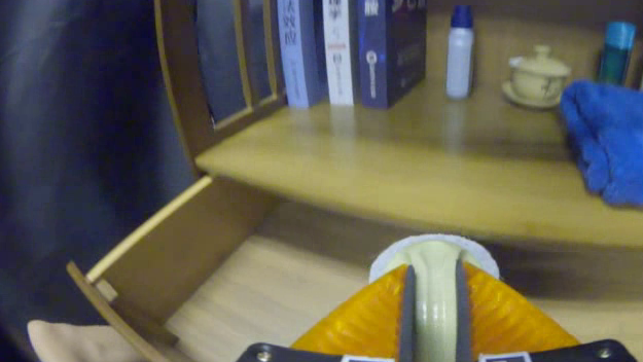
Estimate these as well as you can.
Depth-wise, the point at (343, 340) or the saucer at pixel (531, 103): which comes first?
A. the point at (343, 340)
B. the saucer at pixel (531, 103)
A
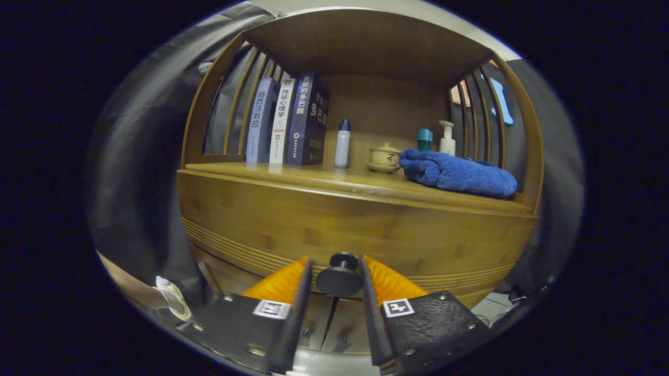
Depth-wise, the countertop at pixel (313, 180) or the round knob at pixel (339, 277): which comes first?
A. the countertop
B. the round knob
B
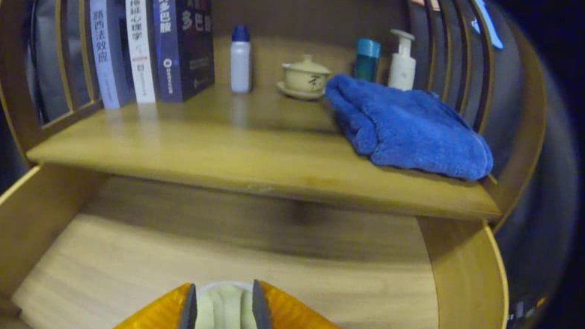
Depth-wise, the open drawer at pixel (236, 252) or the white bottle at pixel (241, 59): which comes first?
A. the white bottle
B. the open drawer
B
